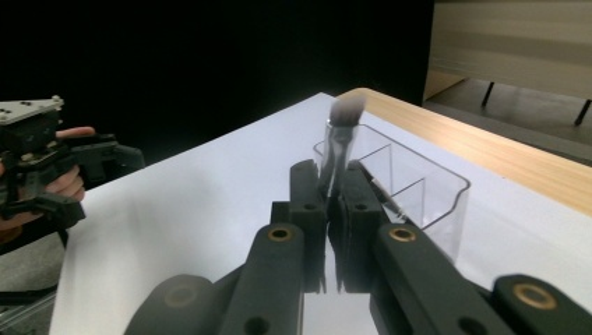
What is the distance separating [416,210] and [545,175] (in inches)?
8.72

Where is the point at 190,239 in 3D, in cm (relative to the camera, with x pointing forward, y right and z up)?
(37.2, -12.9, -8.9)

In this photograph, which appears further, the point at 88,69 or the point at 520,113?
the point at 520,113

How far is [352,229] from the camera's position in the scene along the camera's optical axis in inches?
3.04

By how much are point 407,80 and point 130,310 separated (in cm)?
126.6

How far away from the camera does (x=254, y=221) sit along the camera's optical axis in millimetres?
373

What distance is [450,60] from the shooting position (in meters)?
1.495

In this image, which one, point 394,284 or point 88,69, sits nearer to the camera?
point 394,284

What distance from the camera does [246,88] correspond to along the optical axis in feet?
3.183

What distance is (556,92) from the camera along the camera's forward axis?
1.184 meters

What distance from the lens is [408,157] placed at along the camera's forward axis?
10.26 inches

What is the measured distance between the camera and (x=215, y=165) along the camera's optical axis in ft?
1.642

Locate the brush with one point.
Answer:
(341, 131)

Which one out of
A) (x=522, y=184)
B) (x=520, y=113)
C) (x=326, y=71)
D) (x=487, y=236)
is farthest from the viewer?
(x=520, y=113)

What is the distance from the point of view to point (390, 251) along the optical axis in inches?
2.58

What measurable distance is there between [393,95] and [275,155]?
3.091 ft

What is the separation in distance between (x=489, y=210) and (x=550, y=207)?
5.4cm

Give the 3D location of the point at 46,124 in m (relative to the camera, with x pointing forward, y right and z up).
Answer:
(0.325, -0.268, 0.045)
